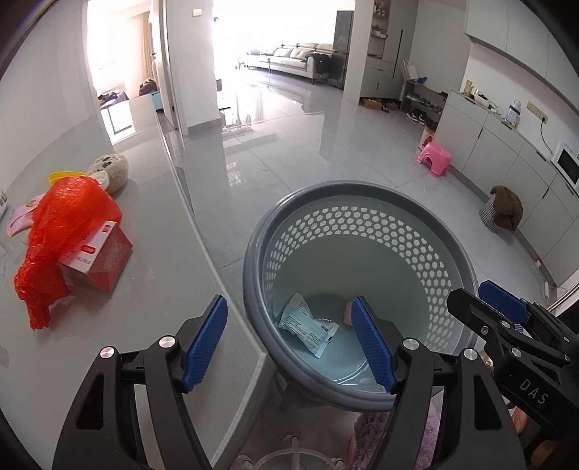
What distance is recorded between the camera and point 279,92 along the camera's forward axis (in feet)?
9.917

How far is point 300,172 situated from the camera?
153.5cm

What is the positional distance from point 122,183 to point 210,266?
7.98 inches

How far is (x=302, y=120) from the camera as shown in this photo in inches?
86.67

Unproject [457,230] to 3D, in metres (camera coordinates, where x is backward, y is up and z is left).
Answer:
(-1.271, 0.088, -1.220)

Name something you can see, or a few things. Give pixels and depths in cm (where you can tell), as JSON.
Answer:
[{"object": "counter", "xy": [152, 275], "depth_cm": 15.6}, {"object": "grey perforated laundry basket", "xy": [449, 253], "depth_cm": 20.5}, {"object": "crumpled red plastic bag", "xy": [62, 231]}, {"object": "beige plush toy", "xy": [110, 177], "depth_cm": 21.0}, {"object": "red carton", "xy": [103, 262], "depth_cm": 13.6}]

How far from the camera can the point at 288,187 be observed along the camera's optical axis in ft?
4.642

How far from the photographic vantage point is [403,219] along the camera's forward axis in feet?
0.857

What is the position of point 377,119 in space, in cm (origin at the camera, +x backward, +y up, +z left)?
(-249.1, 166.9, -118.1)

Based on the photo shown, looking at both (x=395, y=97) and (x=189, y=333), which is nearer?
(x=189, y=333)

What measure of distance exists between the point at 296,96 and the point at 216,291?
11.644 ft

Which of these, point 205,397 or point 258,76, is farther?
point 258,76

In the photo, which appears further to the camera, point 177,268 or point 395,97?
point 395,97

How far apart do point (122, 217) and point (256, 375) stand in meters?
0.215

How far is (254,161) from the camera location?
1606 millimetres

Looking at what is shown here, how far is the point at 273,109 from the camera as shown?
242.2 cm

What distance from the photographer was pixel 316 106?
2.572m

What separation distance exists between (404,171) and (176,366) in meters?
2.030
